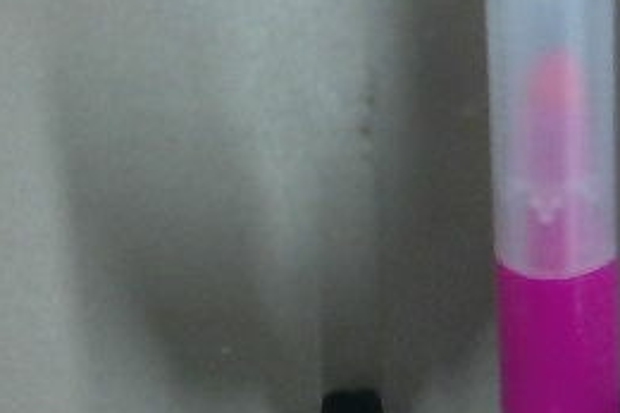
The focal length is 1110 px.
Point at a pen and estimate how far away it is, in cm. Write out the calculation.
Pixel: (547, 17)
Edge pixels: (499, 301), (618, 298)
Span in pixels = √((618 − 499)² + (301 − 298)²) = 119 px
True span ≈ 1.5 cm
Depth = focal length × true span / span in pixels = 1110 × 1.5 / 119 = 14.0 cm
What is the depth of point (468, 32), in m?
0.14
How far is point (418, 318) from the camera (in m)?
0.15
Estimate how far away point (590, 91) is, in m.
0.14
